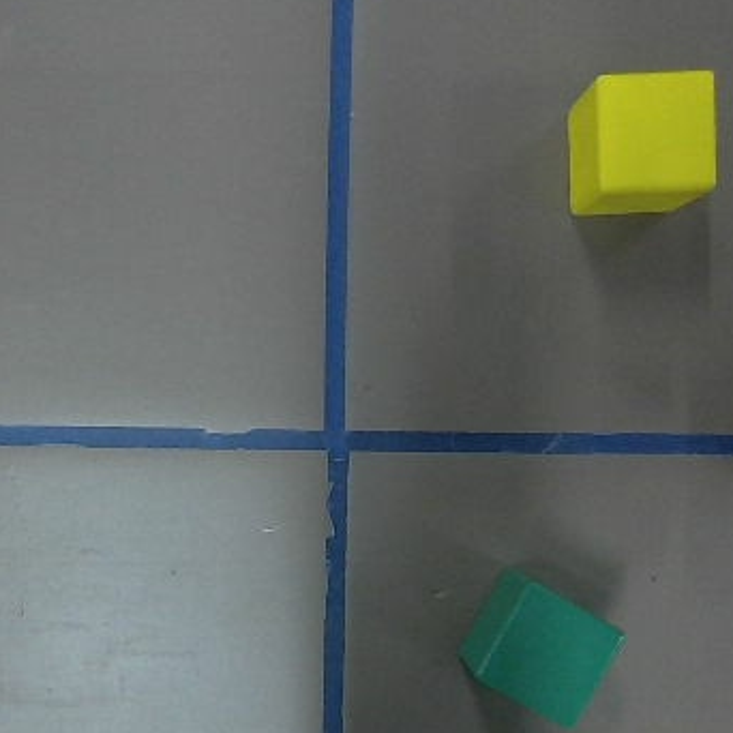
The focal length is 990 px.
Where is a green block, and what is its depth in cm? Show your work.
Position in the image: (534, 648)
Edge pixels: (480, 616), (599, 684)
Span in pixels = √((599 - 480)² + (684 - 616)²) = 137 px
Actual span ≈ 6.0 cm
Depth = focal length × actual span / span in pixels = 990 × 6.0 / 137 = 43.4 cm
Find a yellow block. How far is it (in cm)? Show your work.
Position in the image: (644, 129)
Edge pixels: (571, 145), (714, 141)
Span in pixels = √((714 - 571)² + (145 - 141)²) = 143 px
Actual span ≈ 6.0 cm
Depth = focal length × actual span / span in pixels = 990 × 6.0 / 143 = 41.5 cm
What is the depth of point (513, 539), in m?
0.477
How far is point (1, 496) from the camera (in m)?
0.475
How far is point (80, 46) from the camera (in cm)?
46.0
